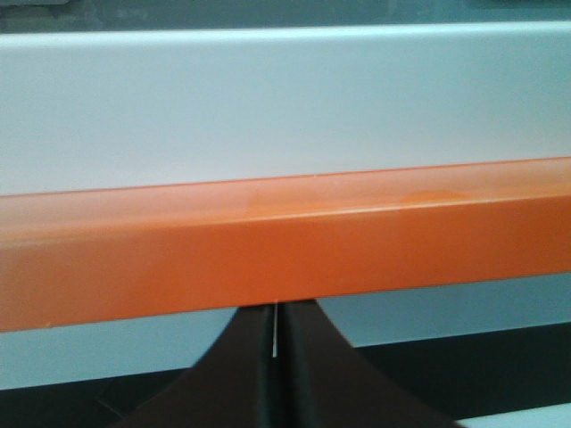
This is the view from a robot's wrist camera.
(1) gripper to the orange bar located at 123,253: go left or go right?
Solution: Confirmed: left.
